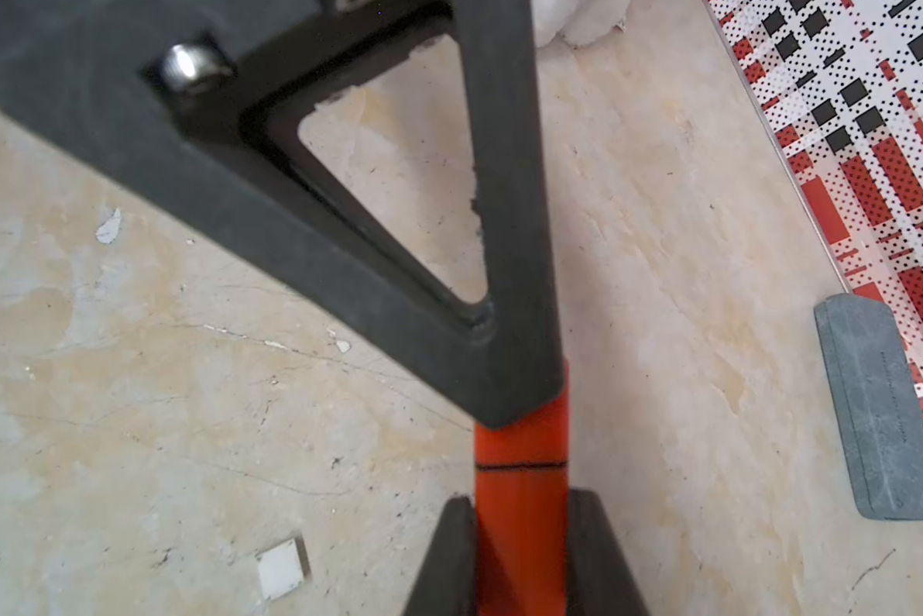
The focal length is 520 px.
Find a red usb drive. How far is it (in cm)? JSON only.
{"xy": [520, 451], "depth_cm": 9.0}
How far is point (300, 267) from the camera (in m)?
0.070
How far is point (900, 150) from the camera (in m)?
0.493
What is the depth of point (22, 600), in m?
0.191
